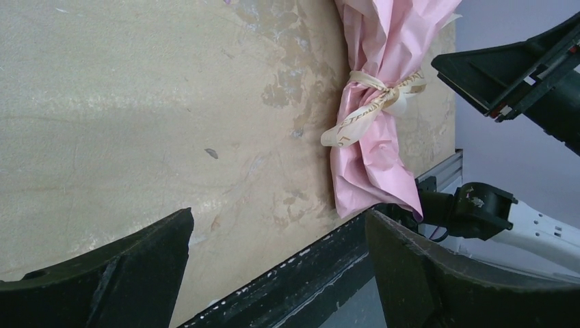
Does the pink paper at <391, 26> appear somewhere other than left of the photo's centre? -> yes
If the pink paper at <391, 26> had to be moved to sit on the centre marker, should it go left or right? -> left
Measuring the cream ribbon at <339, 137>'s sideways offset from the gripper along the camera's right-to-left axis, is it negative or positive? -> negative
